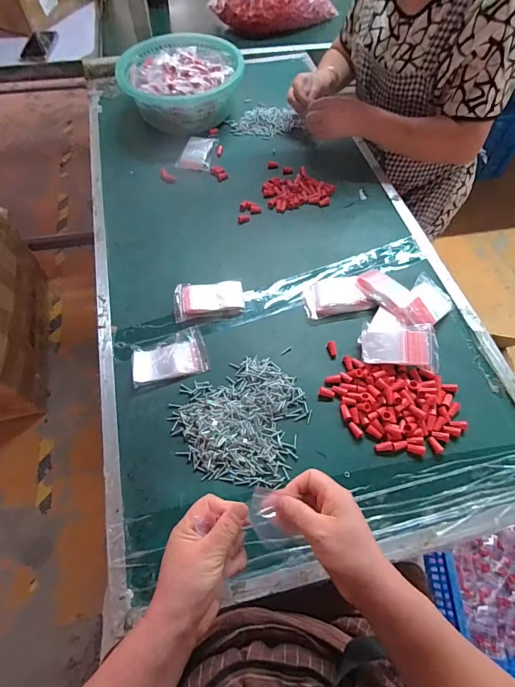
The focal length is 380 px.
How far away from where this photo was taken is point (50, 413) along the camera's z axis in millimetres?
1307

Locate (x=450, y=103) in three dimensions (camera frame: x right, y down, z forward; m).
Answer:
(0.379, -0.472, 0.748)

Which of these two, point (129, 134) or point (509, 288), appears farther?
point (509, 288)

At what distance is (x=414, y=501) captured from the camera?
0.489 metres

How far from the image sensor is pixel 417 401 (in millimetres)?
546

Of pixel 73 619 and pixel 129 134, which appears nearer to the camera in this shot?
pixel 129 134

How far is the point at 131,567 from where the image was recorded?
1.477ft

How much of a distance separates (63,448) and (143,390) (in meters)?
0.893

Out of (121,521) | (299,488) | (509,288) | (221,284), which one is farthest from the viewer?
(509,288)

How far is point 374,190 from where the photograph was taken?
78.8 centimetres

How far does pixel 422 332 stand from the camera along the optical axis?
1.914 ft

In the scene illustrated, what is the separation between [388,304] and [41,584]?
3.928 feet

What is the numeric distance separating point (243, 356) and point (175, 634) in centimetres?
35.2

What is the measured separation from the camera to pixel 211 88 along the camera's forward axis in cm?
82.7

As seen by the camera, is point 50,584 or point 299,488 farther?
point 50,584

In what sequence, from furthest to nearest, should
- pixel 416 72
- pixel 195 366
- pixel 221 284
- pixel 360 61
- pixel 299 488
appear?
1. pixel 360 61
2. pixel 416 72
3. pixel 221 284
4. pixel 195 366
5. pixel 299 488

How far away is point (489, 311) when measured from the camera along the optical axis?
153.7 centimetres

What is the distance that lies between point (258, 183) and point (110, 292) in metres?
0.382

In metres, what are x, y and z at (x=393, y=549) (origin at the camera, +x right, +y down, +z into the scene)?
(0.164, 0.249, 0.460)

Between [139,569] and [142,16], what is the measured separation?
1.172 meters

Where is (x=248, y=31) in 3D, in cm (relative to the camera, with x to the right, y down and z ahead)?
(-2.8, -93.1, 113.6)

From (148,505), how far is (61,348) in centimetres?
115.4

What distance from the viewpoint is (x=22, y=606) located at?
1047 millimetres
